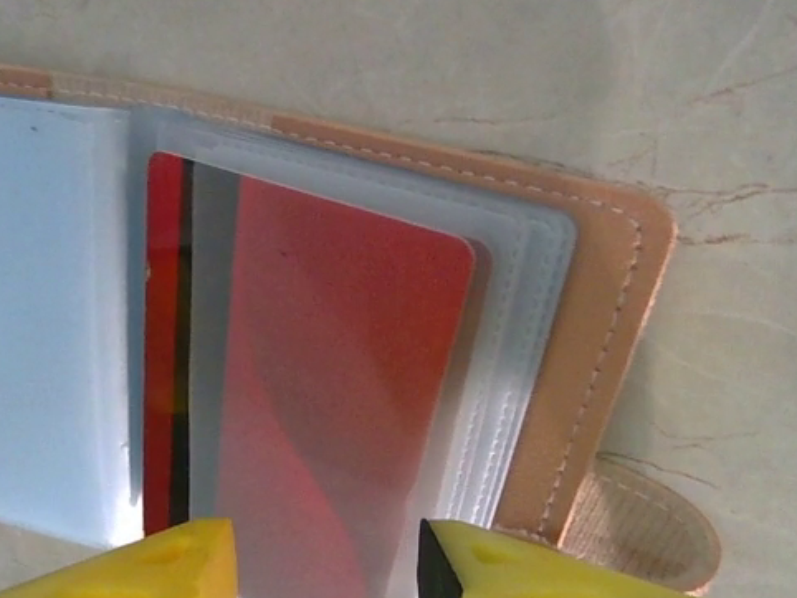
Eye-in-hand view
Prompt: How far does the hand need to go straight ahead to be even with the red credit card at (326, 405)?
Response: 0.8in.

